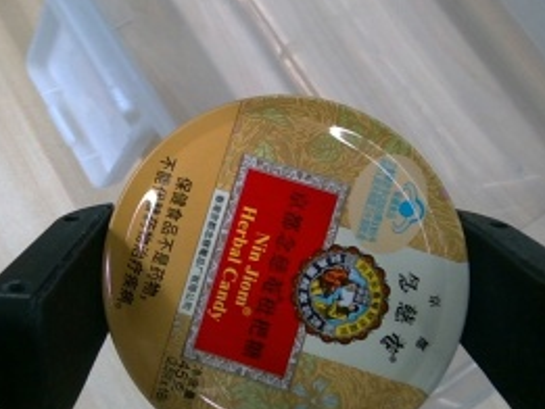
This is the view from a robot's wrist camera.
Input: nearer the camera? the spot at pixel (15, 40) or the spot at pixel (211, 178)
Output: spot at pixel (211, 178)
Input: Guess how far the spot at pixel (209, 347) is from the lens. Answer in cm. Number only.
Output: 7.3
Input: Please report the distance between the lens and the spot at pixel (86, 226). Answer in cm. Number only.
Output: 7.8
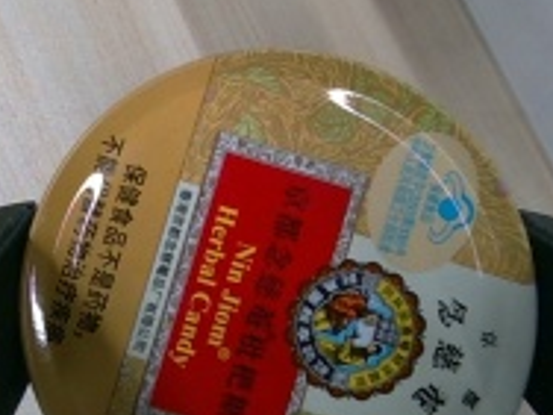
Input: Guess how far the spot at pixel (333, 33) is from the lens. Answer in cm. Number only.
Output: 15.6
Input: Please report the distance between the lens and the spot at pixel (404, 154). Answer in cm. Number only.
Output: 7.6
